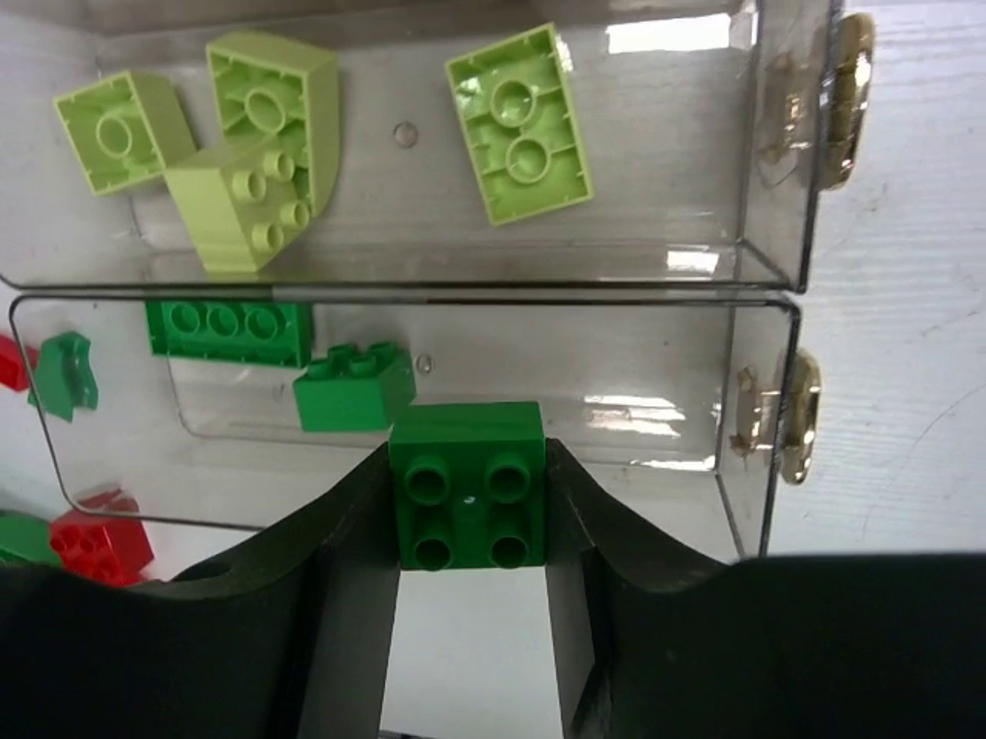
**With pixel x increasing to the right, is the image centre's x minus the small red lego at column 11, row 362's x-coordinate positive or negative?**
positive

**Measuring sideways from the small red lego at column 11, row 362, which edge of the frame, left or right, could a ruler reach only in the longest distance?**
right

